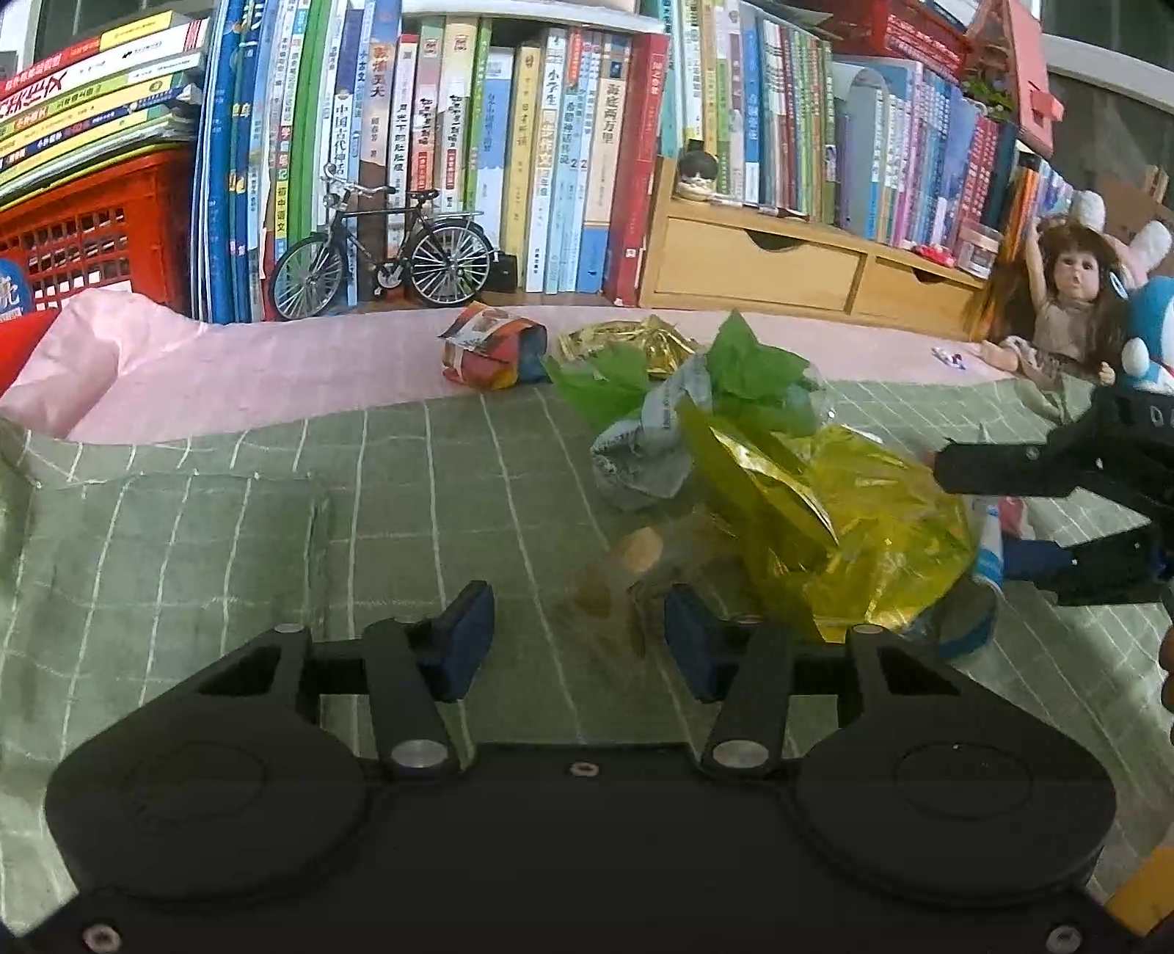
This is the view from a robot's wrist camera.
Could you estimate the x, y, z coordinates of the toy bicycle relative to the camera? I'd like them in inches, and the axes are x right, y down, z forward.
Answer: -5.8, -6.2, 14.6
